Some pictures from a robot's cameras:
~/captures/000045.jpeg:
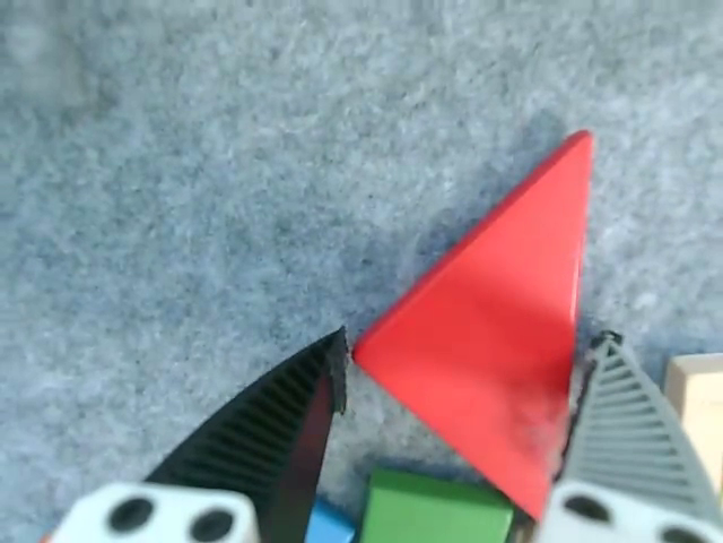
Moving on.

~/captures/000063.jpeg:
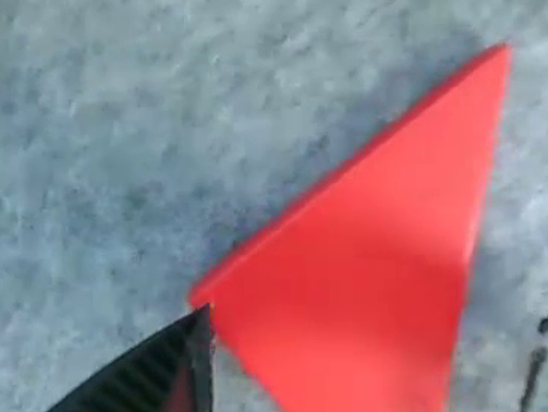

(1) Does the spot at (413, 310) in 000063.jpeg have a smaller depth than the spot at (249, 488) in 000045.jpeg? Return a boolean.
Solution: False
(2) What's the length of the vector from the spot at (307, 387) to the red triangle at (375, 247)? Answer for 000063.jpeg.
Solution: Around 2.9 cm.
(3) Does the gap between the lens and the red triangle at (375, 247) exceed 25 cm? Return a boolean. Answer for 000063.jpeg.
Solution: False
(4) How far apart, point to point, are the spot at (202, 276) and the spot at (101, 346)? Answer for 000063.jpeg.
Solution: Around 2.5 cm.
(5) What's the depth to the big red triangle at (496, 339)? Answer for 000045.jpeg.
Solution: Around 11.0 cm.
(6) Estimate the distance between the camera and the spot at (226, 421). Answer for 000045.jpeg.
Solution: Around 9.2 cm.
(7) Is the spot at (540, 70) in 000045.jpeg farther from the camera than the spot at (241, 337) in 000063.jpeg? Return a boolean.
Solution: False
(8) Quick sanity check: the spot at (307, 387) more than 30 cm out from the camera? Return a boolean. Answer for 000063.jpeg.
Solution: False
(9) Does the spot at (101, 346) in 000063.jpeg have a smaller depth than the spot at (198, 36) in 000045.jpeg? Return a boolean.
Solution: False
